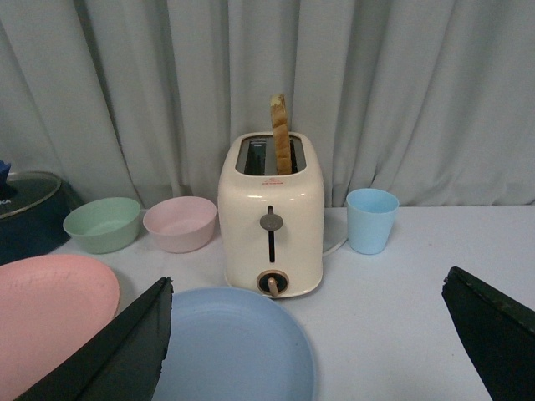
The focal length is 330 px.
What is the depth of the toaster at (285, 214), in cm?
38.4
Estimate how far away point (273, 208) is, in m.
0.362
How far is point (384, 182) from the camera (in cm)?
58.0
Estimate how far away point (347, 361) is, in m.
0.360
